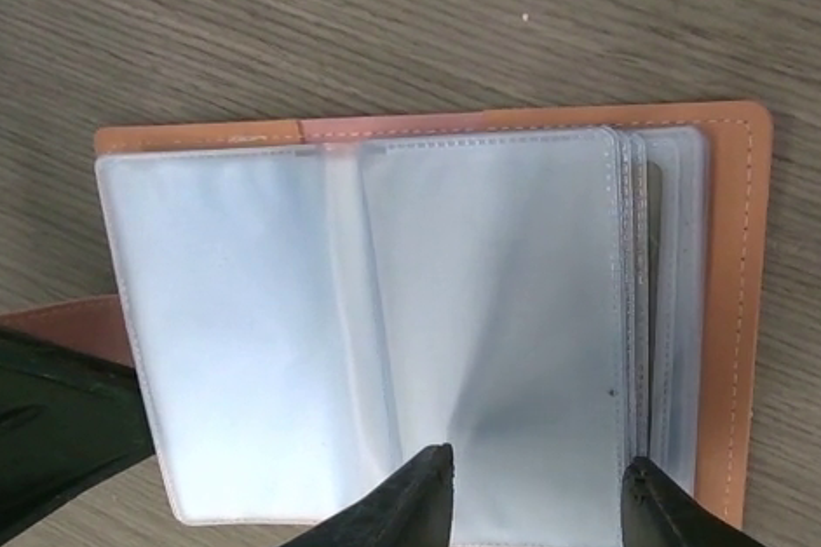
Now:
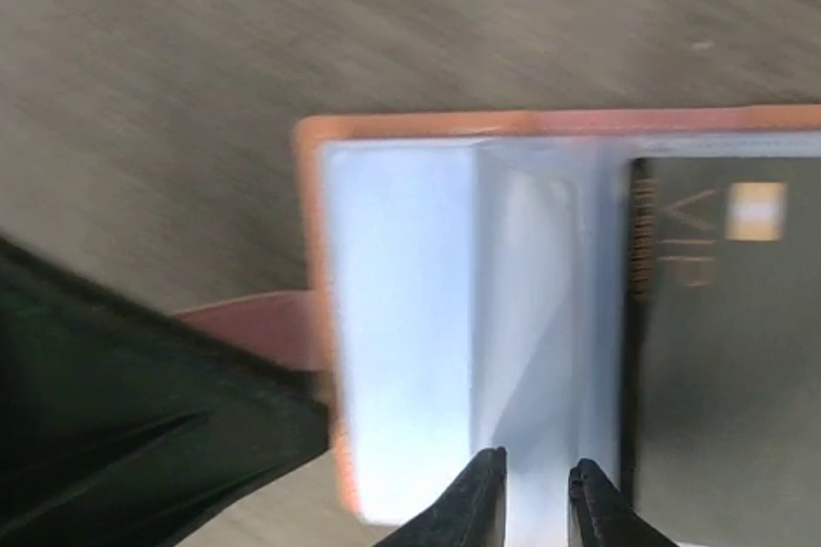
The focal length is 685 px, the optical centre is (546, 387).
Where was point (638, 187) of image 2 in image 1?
moved
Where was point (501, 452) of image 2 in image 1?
moved
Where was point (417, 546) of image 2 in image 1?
on the gripper
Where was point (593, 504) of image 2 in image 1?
on the gripper
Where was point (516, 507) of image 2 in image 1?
hidden
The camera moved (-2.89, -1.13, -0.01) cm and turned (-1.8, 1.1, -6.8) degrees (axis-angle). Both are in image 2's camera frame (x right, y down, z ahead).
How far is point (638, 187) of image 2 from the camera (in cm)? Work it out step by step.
In image 1: it moved, so can't triangulate
Depth by eye ≈ 13.6 cm
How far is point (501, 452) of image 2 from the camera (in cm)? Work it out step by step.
In image 1: it moved, so can't triangulate
Depth by eye ≈ 14.7 cm
